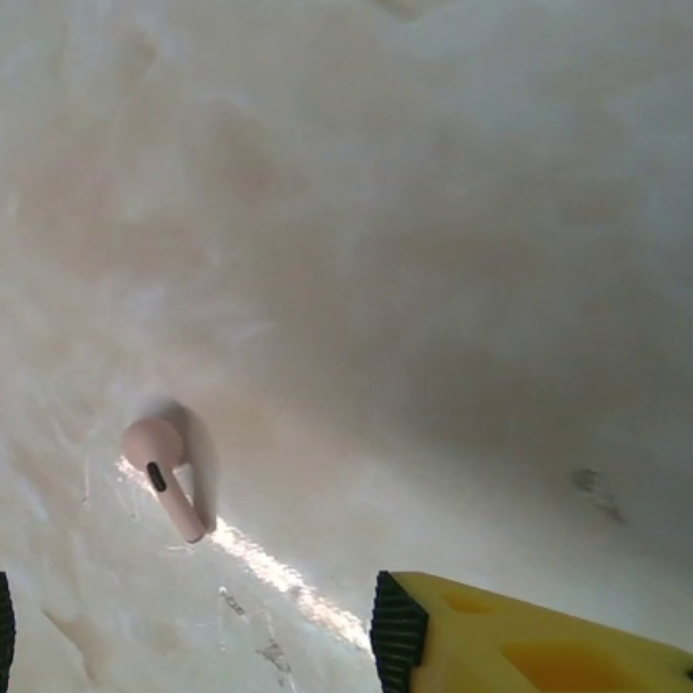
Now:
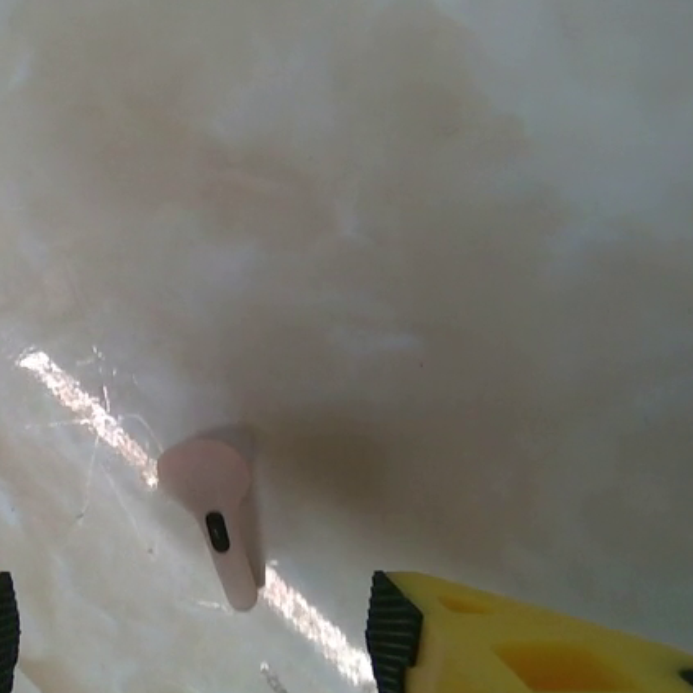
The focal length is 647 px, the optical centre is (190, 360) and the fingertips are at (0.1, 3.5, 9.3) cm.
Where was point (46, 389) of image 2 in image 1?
[51, 411]
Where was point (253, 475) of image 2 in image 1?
[187, 440]
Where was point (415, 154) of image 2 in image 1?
[245, 203]
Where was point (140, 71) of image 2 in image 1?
[80, 191]
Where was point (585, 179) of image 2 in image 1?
[349, 193]
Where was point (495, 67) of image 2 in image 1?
[280, 139]
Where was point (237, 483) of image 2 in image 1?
[172, 445]
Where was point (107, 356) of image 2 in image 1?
[84, 379]
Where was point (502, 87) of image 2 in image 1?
[286, 150]
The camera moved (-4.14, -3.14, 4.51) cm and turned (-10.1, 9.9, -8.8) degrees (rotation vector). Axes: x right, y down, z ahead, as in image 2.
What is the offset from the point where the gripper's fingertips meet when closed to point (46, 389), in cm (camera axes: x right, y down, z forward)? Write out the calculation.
Match in image 1: (51, 411)
Lens distortion: small
With the camera's turn undone = (51, 411) rotated by (10.1, -9.9, 8.8) degrees = (-70, 264)
Disparity in y = 264 − 389 = -125 px
Pixels from centre = 264 − 360 = -96 px
Depth = (focal length × move down − pixels from centre × move ahead) / disparity = (647 × (-3.14) − (-96) × 4.51) / (-125) = (-2031.58 − (-432.96)) / (-125) = -1598.62 / (-125) = 12.8 cm
Right of the camera = (x − centre x) × depth / focal length = (46 − 190) × 12.8 / 647 = -2.8 cm
Down from the camera = (y − centre y) × depth / focal length = (389 − 360) × 12.8 / 647 = 0.6 cm
Offset = (right, down, depth) − fingertips = (-2.8, 0.6, 12.8) − (0.1, 3.5, 9.3) = (-2.9, -2.9, 3.5) cm
Is that point where the fingertips would close? no
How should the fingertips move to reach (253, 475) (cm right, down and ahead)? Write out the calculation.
Match in image 1: (187, 440)
Lens distortion: small
With the camera's turn undone = (187, 440) rotated by (10.1, -9.9, 8.8) degrees = (71, 316)
Disparity in x = 71 − 253 = -182 px
Pixels from centre = 71 − 190 = -119 px
Depth = (focal length × move right − pixels from centre × move ahead) / disparity = (647 × (-4.14) − (-119) × 4.51) / (-182) = (-2678.58 − (-536.69)) / (-182) = -2141.89 / (-182) = 11.8 cm
Right of the camera = (x − centre x) × depth / focal length = (253 − 190) × 11.8 / 647 = 1.1 cm
Down from the camera = (y − centre y) × depth / focal length = (475 − 360) × 11.8 / 647 = 2.1 cm
Offset = (right, down, depth) − fingertips = (1.1, 2.1, 11.8) − (0.1, 3.5, 9.3) = (1.0, -1.4, 2.5) cm
Is that point where the fingertips would close? no
